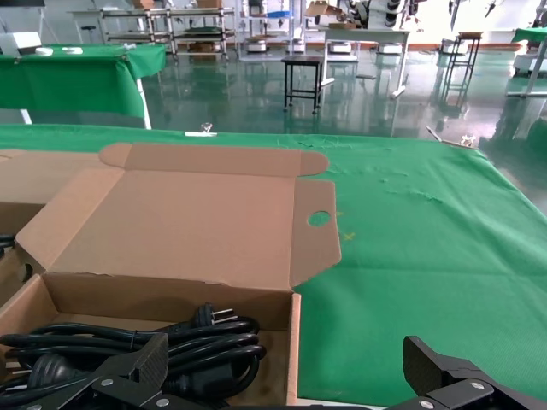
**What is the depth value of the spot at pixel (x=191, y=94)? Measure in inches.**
140.1

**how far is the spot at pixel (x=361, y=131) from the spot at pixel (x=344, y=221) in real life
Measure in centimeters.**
227.4

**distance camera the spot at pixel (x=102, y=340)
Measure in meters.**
0.257

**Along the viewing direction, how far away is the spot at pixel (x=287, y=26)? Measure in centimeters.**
477.8

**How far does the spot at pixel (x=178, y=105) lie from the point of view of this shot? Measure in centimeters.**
324.5

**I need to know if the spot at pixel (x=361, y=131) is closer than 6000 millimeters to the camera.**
Yep

